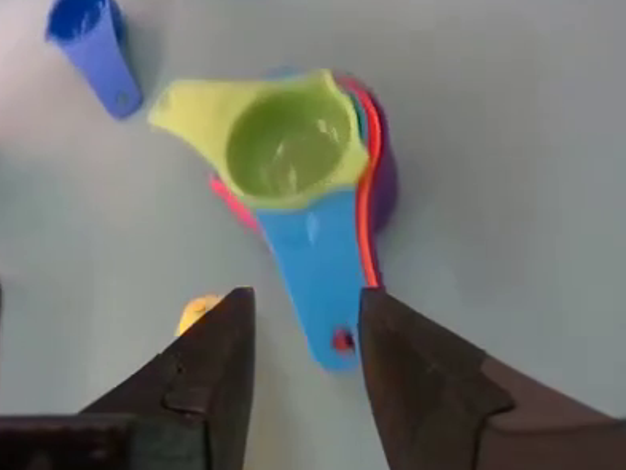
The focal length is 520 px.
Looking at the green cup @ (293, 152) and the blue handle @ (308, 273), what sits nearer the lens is the blue handle.
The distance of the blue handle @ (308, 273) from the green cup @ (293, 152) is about 7.3 cm.
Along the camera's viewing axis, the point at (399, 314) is 9.3 cm out.
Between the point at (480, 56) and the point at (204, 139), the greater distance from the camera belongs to the point at (480, 56).
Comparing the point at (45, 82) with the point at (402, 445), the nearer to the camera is the point at (402, 445).
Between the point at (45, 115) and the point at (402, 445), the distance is 40.8 cm.
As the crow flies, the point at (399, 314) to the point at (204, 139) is 17.2 cm.
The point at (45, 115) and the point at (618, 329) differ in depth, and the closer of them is the point at (618, 329).
